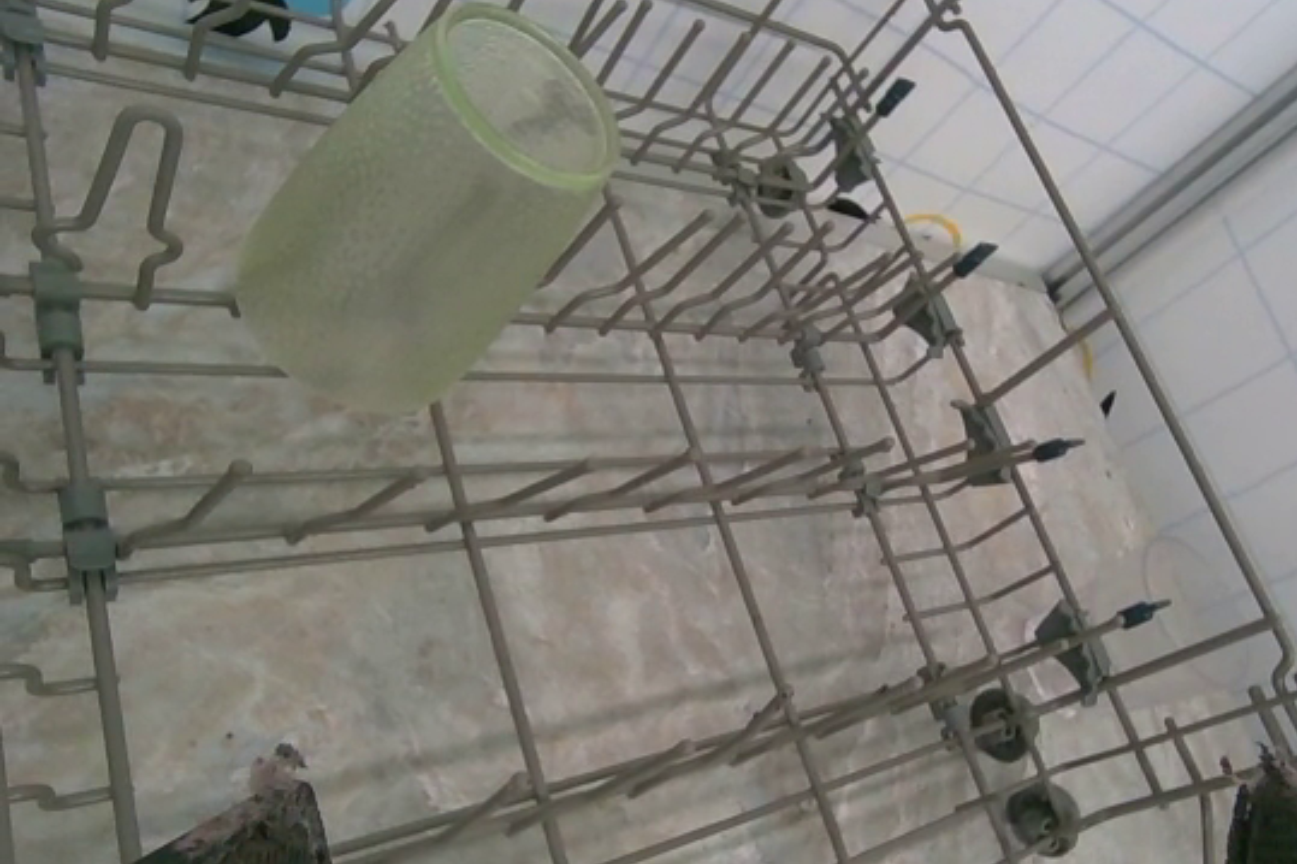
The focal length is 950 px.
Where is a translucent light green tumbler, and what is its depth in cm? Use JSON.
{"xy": [441, 196], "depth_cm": 24.7}
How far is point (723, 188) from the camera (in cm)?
53.9
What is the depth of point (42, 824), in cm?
25.0
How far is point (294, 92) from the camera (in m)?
0.41
